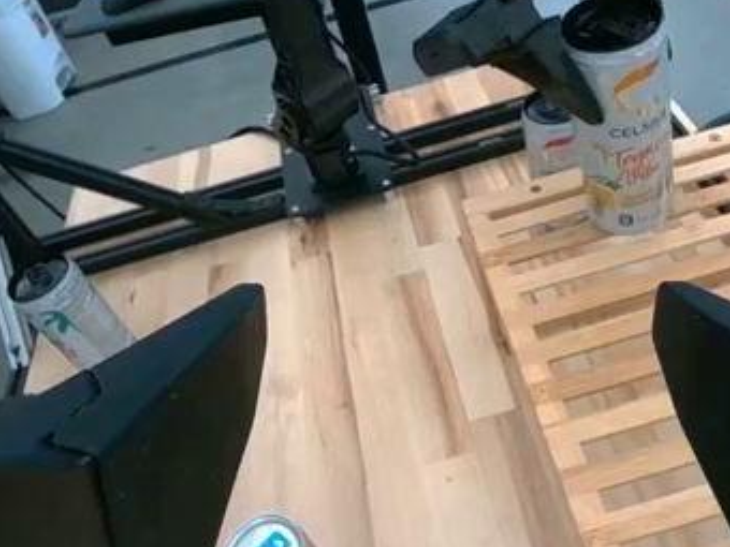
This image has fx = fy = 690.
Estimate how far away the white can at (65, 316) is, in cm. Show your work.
Physical size ≈ 5.1 cm
Edge pixels: (46, 333), (95, 293)
Size in the image = sqrt((95 - 46)^2 + (333 - 293)^2) = 63 px
Distance from the camera = focal length * physical size / size in the image = 690 * 5.1 / 63 = 55.9 cm
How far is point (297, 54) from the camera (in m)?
0.660
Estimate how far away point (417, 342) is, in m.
0.643
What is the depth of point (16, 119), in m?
2.819
